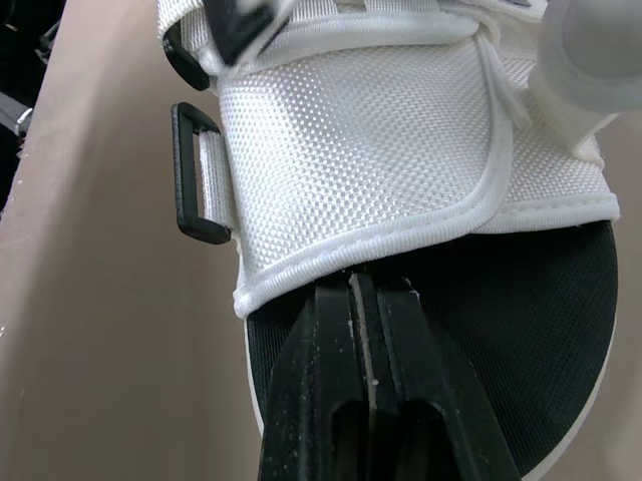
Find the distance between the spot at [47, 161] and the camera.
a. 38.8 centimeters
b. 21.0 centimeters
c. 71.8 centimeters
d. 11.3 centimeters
b
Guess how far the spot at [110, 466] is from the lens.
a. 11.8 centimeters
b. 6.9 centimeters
a
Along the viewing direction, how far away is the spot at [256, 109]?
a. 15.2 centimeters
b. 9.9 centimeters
b
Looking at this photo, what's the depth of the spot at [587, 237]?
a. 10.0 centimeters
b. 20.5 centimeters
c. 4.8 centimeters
a
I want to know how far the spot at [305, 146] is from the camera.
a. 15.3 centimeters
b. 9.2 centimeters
b
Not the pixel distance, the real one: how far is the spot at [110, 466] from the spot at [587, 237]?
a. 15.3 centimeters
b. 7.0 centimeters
a
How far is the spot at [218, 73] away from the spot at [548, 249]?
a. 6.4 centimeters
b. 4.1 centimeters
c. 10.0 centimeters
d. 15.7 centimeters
c
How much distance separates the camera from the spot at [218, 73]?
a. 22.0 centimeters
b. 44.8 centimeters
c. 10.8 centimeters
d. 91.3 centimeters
c
